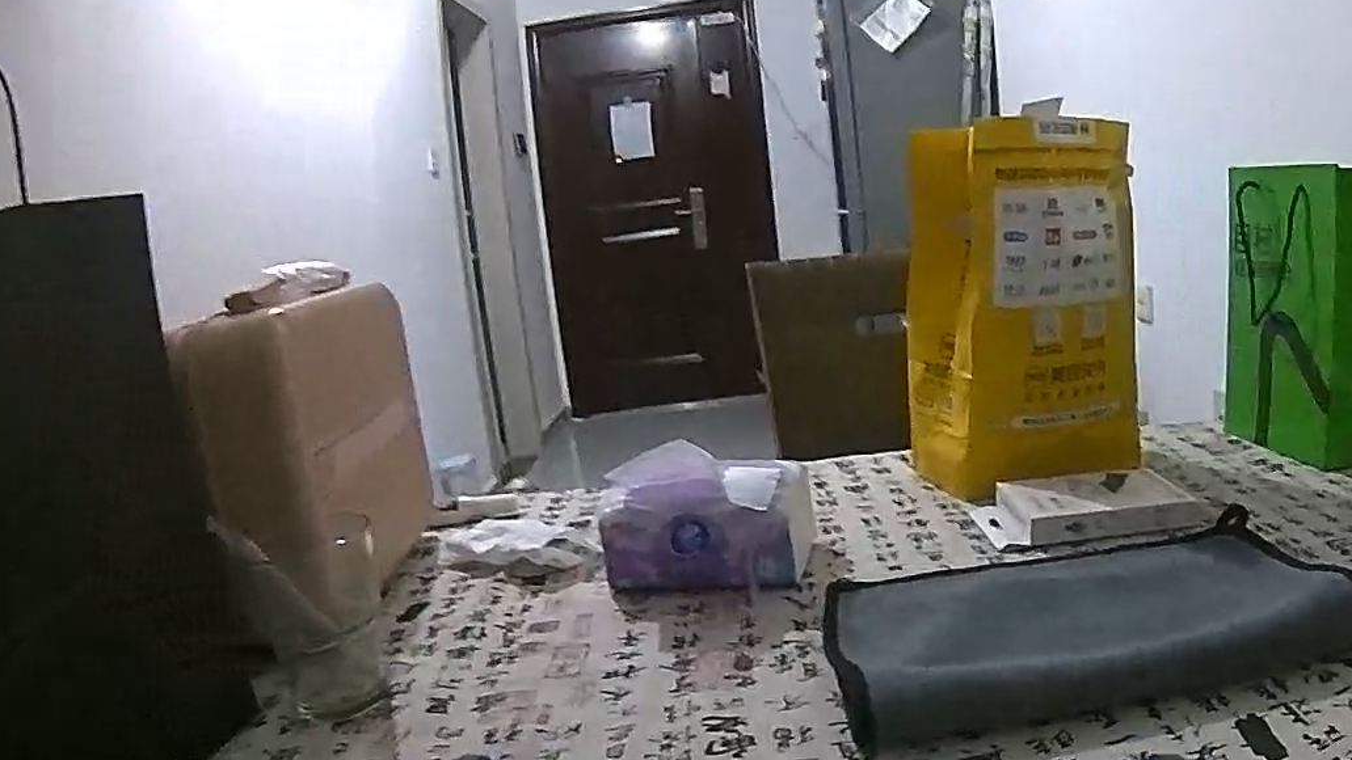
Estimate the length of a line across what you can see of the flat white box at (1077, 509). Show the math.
Real size: about 16.9 cm
Edges: (979, 519), (1198, 498)
Size in pixels = sqrt((1198 - 979)^2 + (519 - 498)^2) = 220 px
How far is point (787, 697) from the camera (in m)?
0.515
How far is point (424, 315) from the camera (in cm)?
308.6
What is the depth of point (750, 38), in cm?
455.4
